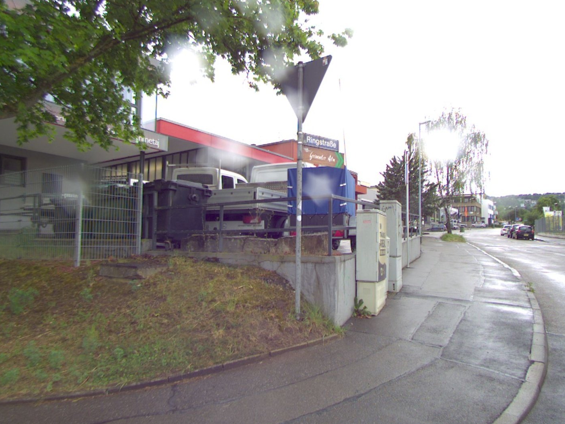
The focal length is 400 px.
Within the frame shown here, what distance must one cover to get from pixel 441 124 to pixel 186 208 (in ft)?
136

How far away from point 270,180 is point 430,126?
36650mm

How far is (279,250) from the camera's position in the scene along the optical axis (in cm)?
563

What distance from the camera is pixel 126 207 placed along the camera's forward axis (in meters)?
6.68

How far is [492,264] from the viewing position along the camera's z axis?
12.8 metres

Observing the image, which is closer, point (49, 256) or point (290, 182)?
point (49, 256)

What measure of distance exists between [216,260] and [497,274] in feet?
25.8

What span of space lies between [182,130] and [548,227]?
155ft

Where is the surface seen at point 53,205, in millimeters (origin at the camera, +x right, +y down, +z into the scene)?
(-3605, -99, 6260)

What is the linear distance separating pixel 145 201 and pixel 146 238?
0.69 m

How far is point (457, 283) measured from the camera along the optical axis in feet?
27.3

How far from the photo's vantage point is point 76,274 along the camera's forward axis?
18.7ft

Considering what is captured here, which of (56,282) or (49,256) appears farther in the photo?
(49,256)

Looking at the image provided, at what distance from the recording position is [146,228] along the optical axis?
23.1ft

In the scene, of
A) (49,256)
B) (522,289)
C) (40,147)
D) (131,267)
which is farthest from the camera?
(40,147)

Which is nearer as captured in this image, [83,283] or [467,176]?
[83,283]

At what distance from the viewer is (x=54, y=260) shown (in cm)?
640

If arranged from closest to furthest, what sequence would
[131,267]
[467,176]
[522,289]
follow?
[131,267], [522,289], [467,176]

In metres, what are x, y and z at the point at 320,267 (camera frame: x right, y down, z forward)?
(0.46, 0.66, 4.91)

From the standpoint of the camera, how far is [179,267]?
225 inches

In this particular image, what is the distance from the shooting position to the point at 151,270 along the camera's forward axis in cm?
542

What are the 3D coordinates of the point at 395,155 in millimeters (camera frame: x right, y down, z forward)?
(11731, -5650, 41376)

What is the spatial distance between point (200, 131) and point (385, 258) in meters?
22.0
